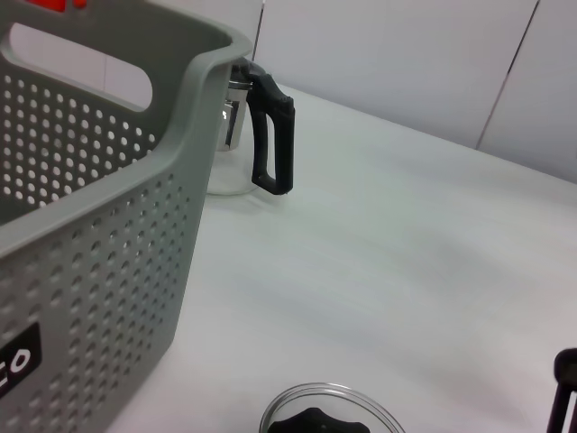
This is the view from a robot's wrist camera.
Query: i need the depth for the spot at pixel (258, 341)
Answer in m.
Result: 0.368
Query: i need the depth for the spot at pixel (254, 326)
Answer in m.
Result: 0.380
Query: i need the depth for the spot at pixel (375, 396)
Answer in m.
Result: 0.349
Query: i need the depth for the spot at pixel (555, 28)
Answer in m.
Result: 0.744
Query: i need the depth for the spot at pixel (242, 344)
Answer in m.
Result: 0.363
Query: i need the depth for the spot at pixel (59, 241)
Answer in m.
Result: 0.183
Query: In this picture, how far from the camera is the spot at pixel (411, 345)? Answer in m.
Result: 0.401
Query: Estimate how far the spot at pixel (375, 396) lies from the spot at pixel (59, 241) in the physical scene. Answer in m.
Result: 0.237
